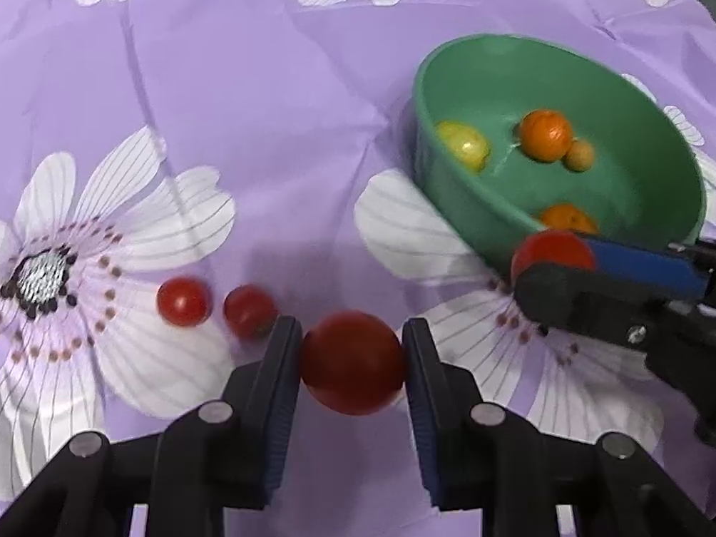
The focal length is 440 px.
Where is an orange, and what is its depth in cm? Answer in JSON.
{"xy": [543, 133], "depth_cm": 30.6}
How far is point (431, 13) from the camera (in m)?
0.465
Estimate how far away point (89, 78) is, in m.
0.336
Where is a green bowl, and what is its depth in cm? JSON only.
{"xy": [642, 194], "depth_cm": 28.9}
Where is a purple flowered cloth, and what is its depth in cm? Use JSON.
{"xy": [132, 65], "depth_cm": 35.1}
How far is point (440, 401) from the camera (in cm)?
8.3
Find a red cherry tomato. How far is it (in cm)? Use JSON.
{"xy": [354, 364], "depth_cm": 10.5}
